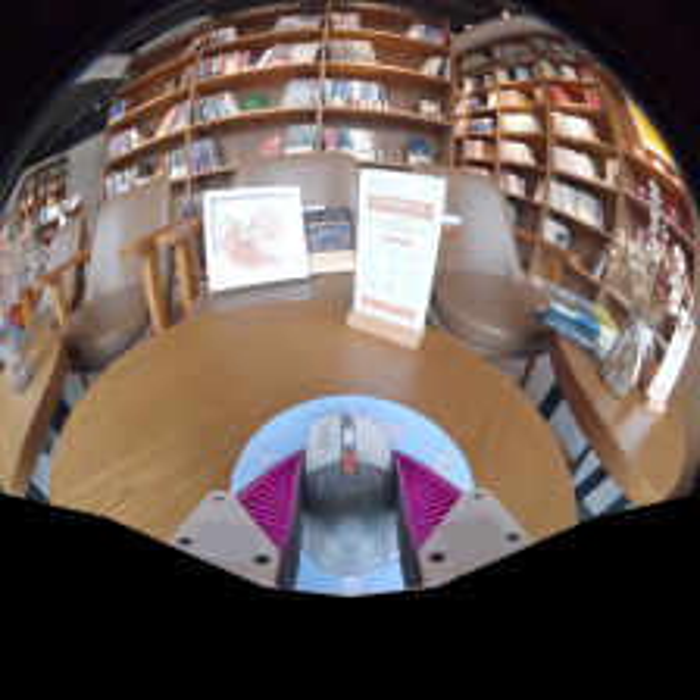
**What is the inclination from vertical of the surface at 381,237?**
1°.

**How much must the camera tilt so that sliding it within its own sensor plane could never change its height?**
53°.

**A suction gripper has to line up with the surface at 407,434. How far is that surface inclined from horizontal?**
0°.

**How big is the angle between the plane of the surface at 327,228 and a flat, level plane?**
52°.

